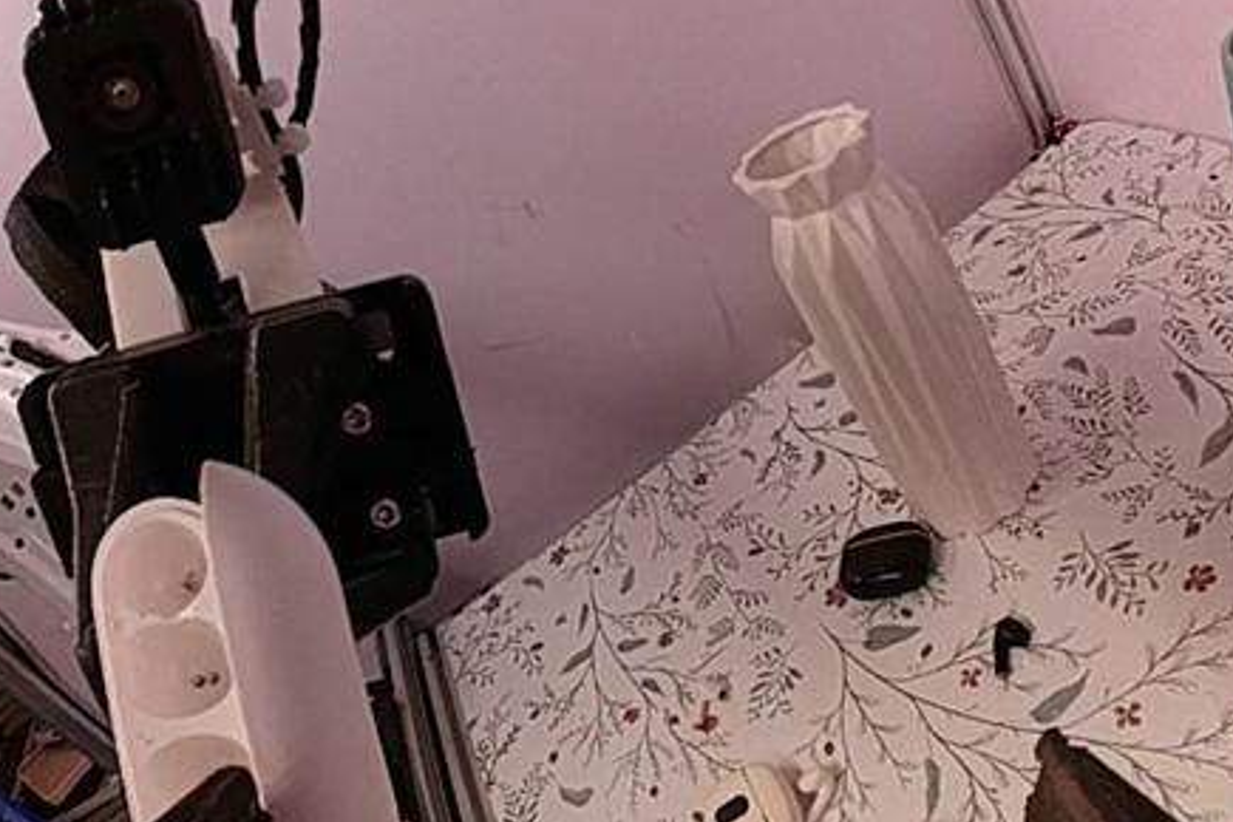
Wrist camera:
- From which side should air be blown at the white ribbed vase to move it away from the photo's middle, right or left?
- left
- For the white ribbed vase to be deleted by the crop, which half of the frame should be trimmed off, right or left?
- right
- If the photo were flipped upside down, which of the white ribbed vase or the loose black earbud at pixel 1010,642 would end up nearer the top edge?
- the loose black earbud
